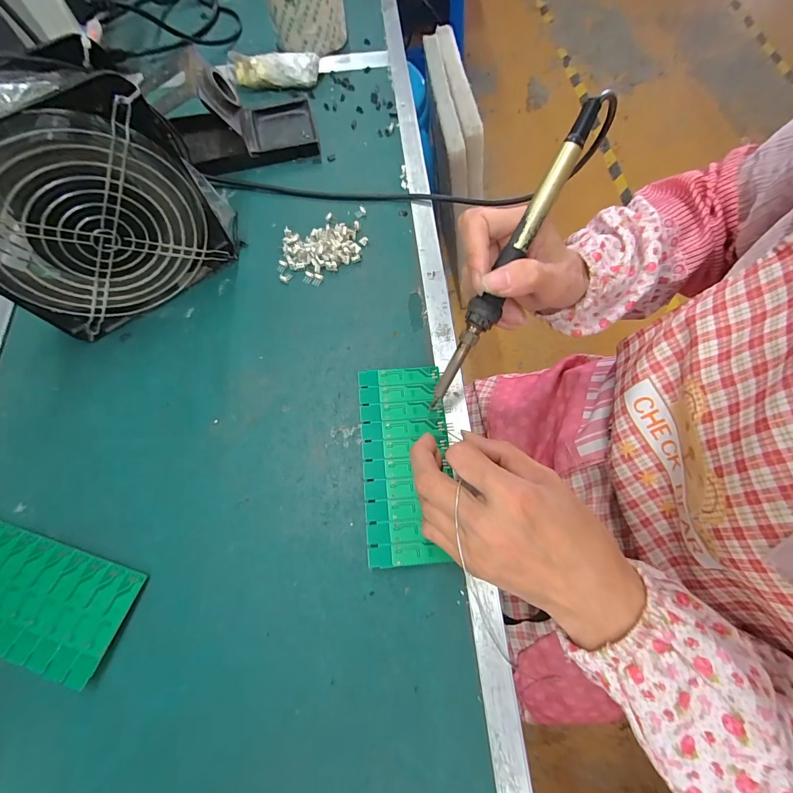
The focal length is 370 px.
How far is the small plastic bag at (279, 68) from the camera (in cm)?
40.6
